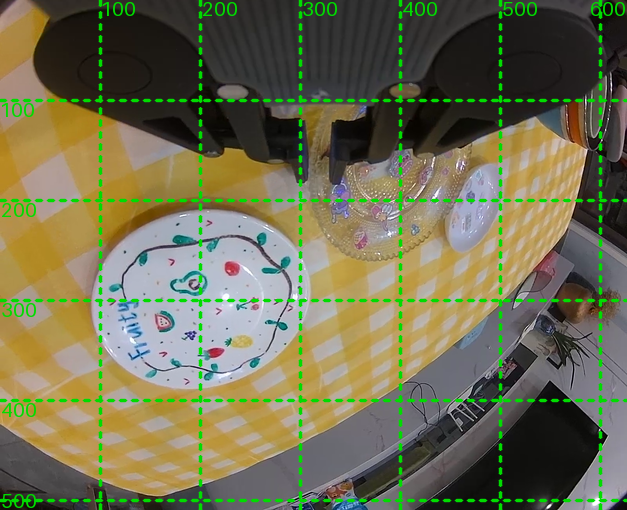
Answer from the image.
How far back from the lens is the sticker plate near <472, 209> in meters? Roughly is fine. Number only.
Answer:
0.26
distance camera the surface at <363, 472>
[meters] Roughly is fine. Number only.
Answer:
1.22
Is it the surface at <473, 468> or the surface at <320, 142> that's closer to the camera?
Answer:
surface at <320, 142>
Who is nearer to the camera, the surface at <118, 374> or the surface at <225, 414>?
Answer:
surface at <118, 374>
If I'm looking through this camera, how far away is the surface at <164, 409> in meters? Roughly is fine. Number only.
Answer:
0.20
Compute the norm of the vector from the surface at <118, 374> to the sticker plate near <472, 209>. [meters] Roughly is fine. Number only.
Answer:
0.34
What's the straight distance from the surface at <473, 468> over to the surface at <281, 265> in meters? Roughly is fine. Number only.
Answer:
1.66
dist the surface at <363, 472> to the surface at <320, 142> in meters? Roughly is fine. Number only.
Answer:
1.69
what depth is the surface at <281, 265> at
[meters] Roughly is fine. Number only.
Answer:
0.18
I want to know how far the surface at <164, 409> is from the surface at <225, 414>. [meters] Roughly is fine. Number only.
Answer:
0.06
